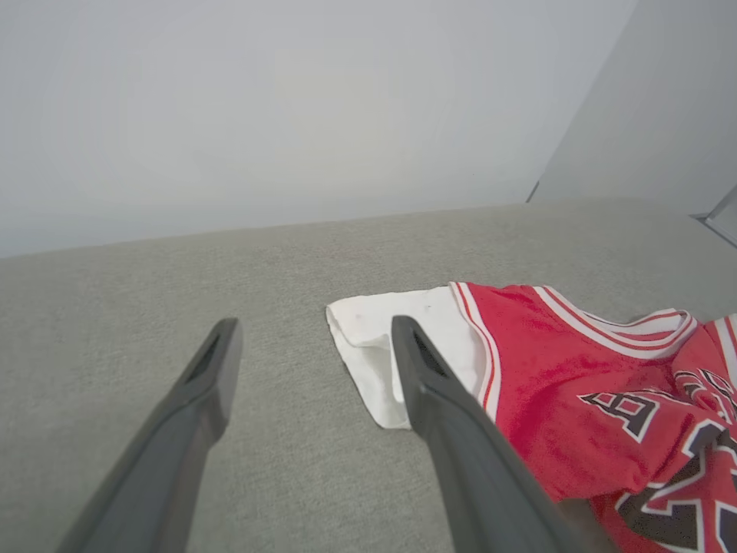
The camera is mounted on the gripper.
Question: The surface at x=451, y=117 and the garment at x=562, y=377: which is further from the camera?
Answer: The surface at x=451, y=117.

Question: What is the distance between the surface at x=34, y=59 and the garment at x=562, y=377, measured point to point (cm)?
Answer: 55.2 centimetres.

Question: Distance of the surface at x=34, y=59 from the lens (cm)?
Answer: 31.2 centimetres.

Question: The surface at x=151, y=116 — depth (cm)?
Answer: 39.7 centimetres.

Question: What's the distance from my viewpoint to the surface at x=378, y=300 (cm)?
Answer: 34.0 centimetres.

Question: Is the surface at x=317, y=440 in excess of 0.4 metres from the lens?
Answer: Nope.

